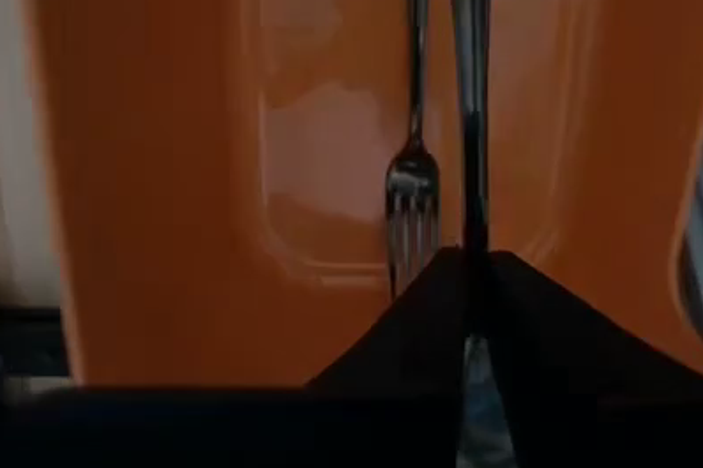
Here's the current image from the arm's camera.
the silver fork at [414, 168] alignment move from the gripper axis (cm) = left: 1.8; down: 2.8
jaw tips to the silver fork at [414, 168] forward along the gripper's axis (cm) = 14.8
